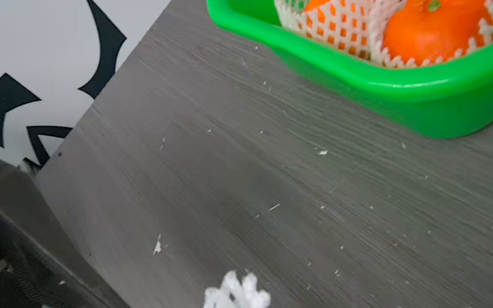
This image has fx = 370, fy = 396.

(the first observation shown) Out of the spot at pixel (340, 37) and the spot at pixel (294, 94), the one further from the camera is the spot at pixel (294, 94).
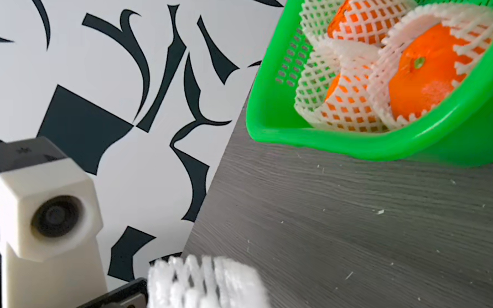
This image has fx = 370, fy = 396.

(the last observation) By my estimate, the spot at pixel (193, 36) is seventy-four centimetres from the camera.
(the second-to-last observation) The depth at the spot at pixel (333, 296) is twenty-four centimetres.
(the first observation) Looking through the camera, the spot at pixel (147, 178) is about forty-three centimetres away.
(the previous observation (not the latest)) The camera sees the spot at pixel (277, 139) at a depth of thirty-five centimetres.
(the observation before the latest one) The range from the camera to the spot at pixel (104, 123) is fifty-six centimetres.
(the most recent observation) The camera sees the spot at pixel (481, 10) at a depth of twenty-three centimetres.
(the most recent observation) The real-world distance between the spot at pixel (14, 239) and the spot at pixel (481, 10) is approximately twenty-six centimetres.
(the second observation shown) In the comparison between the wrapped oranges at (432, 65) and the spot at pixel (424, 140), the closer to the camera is the spot at pixel (424, 140).
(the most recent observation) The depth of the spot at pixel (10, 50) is sixty-three centimetres.
